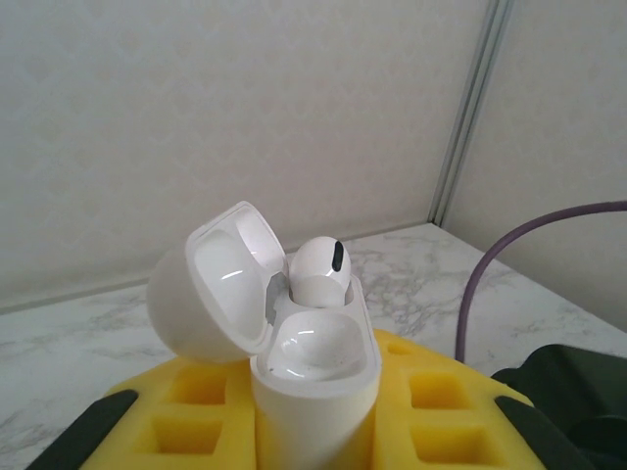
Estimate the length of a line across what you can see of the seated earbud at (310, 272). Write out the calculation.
Real size: about 1.5 cm
Edge pixels: (289, 272), (350, 272)
Size in pixels = 350 - 289 = 61 px
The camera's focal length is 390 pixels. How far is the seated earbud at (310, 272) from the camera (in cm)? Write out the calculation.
Depth = focal length * real size / size in pixels = 390 * 1.5 / 61 = 9.6 cm
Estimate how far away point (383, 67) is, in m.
0.689
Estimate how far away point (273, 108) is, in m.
0.606
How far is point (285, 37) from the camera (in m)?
0.561
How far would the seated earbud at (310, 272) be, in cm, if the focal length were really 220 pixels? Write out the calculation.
Depth = focal length * real size / size in pixels = 220 * 1.5 / 61 = 5.4 cm
